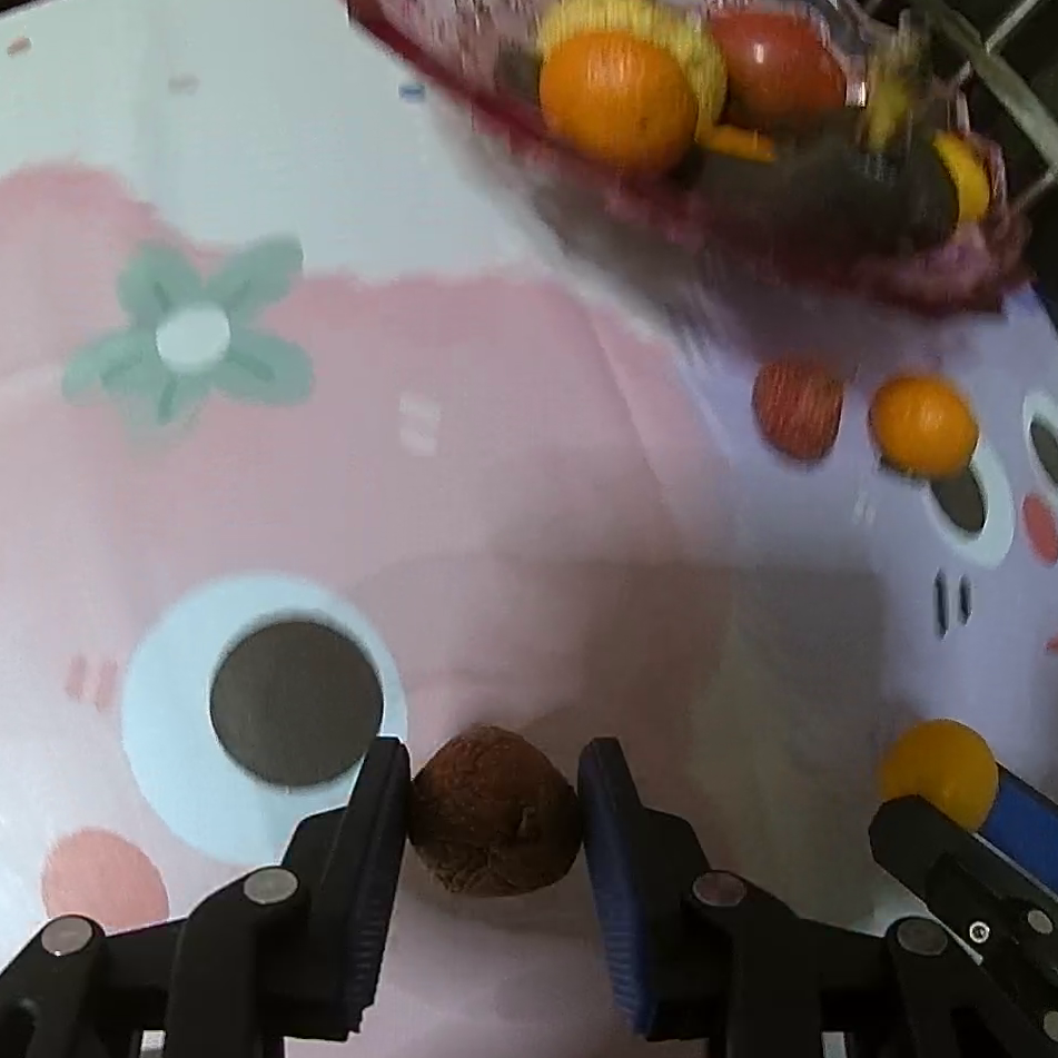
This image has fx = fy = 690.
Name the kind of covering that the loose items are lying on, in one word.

Tablecloth

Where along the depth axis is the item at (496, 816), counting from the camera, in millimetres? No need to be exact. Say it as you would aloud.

One hundred seven millimetres.

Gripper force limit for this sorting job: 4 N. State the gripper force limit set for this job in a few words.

4 N

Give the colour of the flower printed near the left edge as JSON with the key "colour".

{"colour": "green"}

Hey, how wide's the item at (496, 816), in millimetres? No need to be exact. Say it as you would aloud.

Twenty-eight millimetres.

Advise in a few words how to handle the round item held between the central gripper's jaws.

Grip gently; avoid crushing it.

